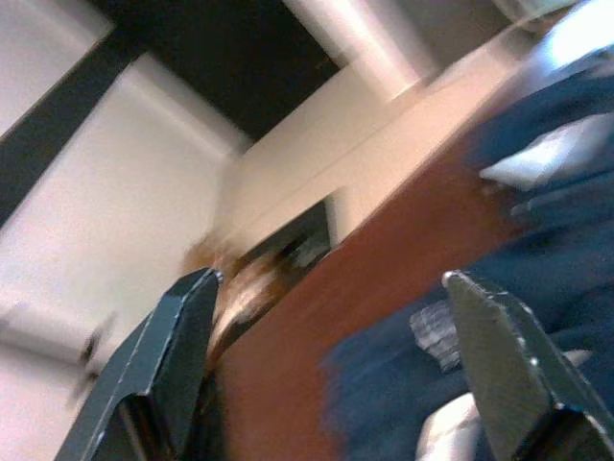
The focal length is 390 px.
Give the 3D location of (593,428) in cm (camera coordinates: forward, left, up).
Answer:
(6.1, -4.4, -3.1)

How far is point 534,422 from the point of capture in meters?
0.07

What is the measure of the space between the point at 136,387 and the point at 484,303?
0.244 feet

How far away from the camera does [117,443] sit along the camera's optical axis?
2.44 inches

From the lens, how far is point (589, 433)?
0.06 m

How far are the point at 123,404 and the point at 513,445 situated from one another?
0.07m

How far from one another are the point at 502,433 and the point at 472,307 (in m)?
0.03

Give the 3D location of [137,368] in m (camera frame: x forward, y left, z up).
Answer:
(0.069, 0.030, -0.024)

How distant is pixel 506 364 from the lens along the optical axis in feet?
0.26

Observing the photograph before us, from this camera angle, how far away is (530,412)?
70 millimetres

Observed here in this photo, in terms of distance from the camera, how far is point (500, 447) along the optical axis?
0.260 ft

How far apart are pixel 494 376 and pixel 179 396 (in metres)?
0.07

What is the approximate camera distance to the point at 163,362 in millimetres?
70

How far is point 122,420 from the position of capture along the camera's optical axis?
64 millimetres

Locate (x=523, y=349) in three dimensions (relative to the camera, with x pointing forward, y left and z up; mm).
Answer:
(74, -40, -23)

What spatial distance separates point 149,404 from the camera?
6.5 centimetres
